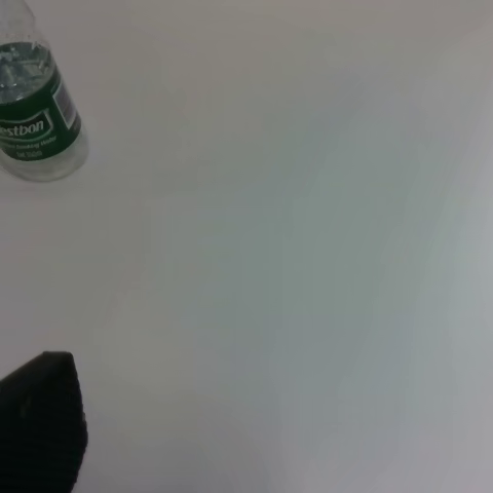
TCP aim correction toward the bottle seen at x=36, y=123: Left: 166 mm, then up: 6 mm.
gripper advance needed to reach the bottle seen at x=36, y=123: 251 mm.
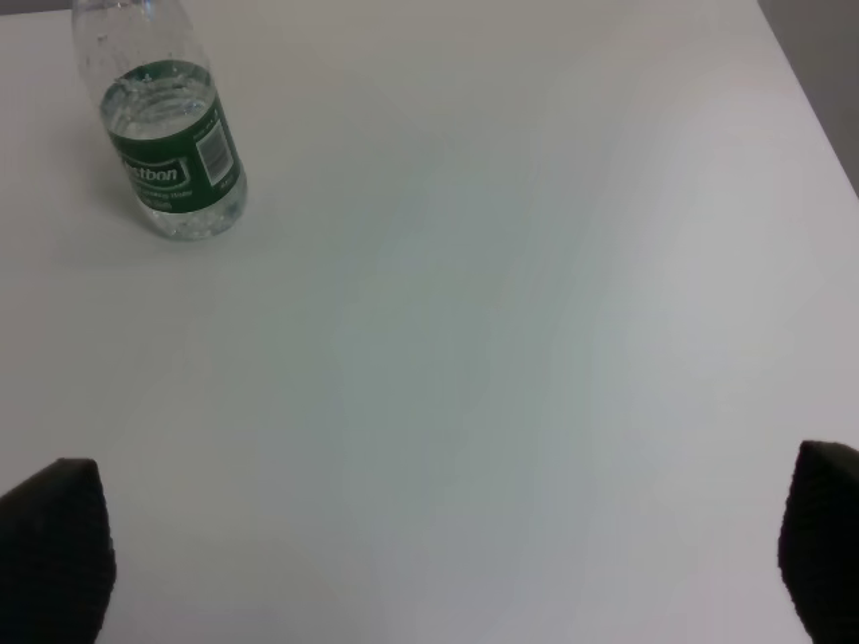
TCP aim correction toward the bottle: Left: 131 mm, then up: 9 mm.
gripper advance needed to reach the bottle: 306 mm.
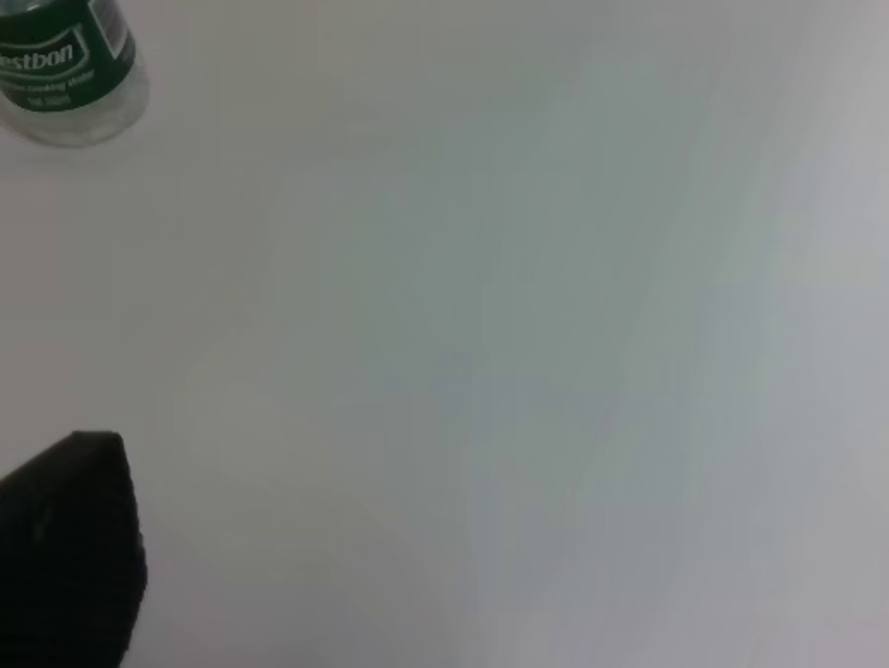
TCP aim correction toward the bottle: Left: 164 mm, then up: 13 mm.
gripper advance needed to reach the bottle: 247 mm.
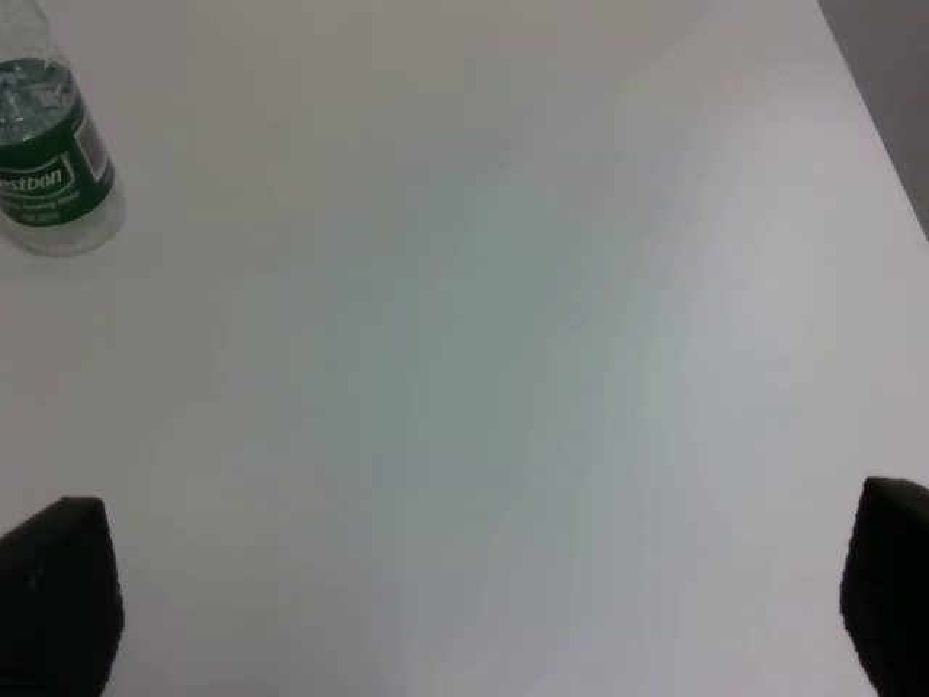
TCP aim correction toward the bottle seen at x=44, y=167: Left: 167 mm, then up: 9 mm.
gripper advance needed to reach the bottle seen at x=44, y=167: 249 mm.
